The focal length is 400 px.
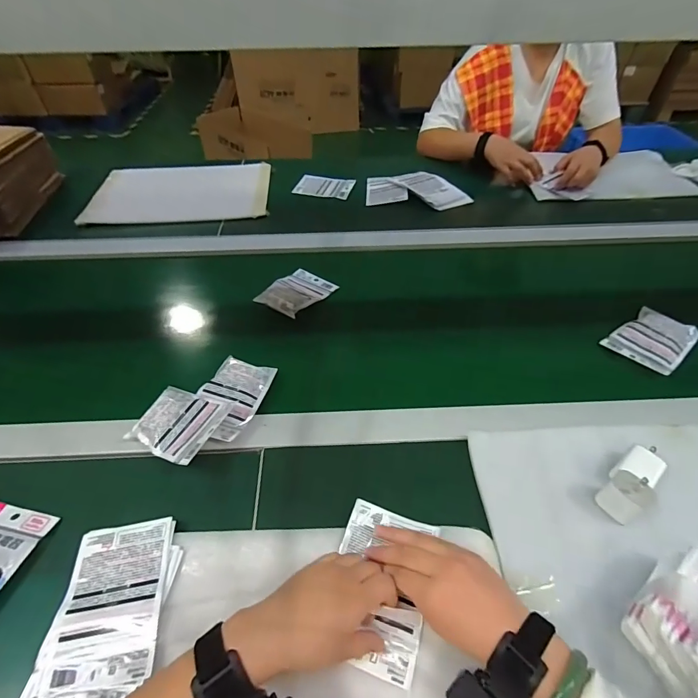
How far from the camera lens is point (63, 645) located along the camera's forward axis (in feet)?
1.20

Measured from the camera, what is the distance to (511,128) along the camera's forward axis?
1.11 m

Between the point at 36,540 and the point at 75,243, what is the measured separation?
0.64 meters

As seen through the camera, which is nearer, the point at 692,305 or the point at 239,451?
the point at 239,451

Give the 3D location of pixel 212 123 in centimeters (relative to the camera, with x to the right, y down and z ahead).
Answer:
(-70.2, -116.0, 206.8)

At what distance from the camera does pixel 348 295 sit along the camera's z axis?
894mm

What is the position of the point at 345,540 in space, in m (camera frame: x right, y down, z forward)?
(-0.004, 0.203, 0.426)

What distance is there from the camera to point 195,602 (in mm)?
395

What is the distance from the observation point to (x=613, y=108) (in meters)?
1.05

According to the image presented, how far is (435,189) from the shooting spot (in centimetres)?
93.4

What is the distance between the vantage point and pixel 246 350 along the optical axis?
0.91 metres

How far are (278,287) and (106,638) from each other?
1.696 ft

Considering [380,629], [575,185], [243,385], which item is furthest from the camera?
[575,185]

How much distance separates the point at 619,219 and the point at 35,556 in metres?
1.22

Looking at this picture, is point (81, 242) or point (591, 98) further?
point (591, 98)

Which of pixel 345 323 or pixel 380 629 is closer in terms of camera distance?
pixel 380 629

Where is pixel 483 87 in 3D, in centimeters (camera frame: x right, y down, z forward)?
(35.4, -68.9, 106.0)

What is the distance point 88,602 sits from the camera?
0.39 metres

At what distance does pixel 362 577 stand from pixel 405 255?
667mm

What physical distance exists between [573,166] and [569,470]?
763 mm

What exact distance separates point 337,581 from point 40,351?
2.588ft

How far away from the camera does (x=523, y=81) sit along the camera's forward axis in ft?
3.46

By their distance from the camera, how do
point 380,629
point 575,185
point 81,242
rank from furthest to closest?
point 575,185 → point 81,242 → point 380,629
